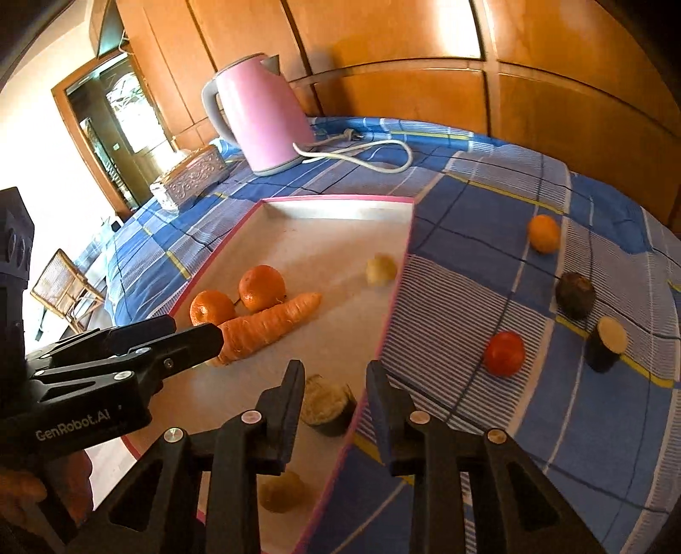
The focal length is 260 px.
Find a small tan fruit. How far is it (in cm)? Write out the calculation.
Position in the image: (380, 269)
Opposite edges: (365, 269), (398, 269)
Span in pixels = 398 - 365 = 33 px
Real span ≈ 2.7 cm
Distance = focal length · real span / span in pixels = 260 · 2.7 / 33 = 21.3 cm
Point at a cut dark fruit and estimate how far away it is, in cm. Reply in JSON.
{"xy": [326, 405], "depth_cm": 13.6}
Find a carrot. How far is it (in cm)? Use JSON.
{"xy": [268, 326], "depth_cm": 18.5}
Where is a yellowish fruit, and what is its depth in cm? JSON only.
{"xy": [281, 490], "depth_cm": 11.3}
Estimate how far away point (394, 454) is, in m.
0.066
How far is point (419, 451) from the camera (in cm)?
6.6
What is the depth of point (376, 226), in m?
0.258
